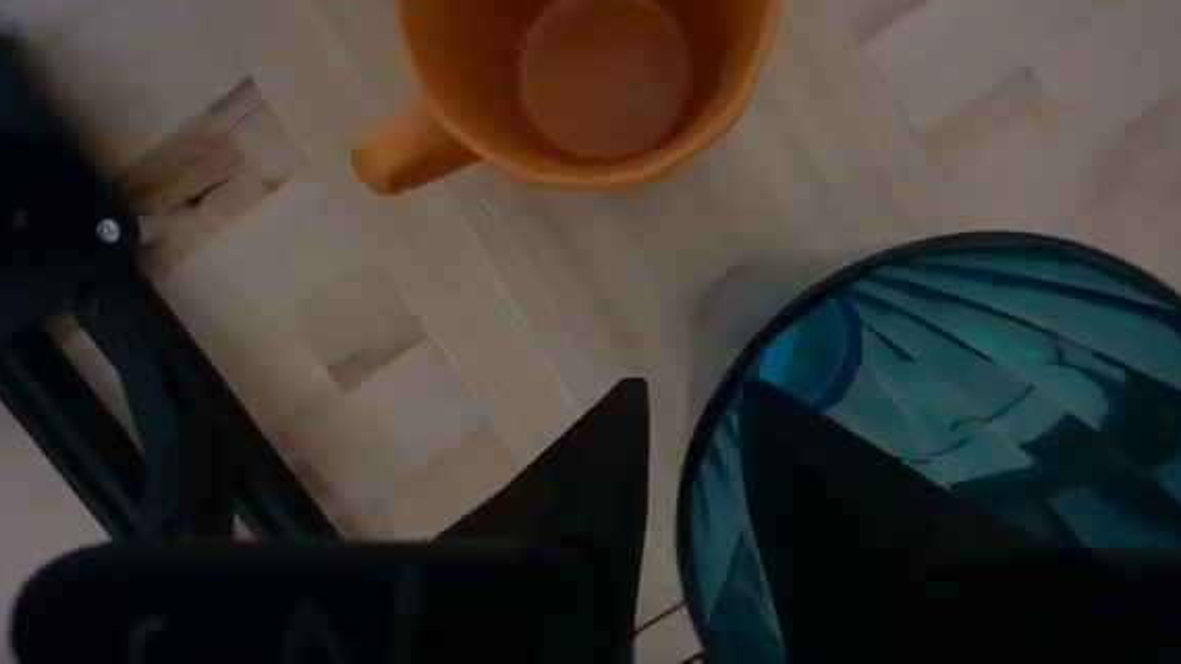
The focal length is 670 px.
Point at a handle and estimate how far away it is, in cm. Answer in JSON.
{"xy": [407, 154], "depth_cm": 17.2}
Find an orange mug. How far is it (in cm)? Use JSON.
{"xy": [588, 21], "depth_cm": 23.8}
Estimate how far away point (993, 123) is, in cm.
29.7
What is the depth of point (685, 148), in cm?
15.4
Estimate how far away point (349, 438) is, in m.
0.31
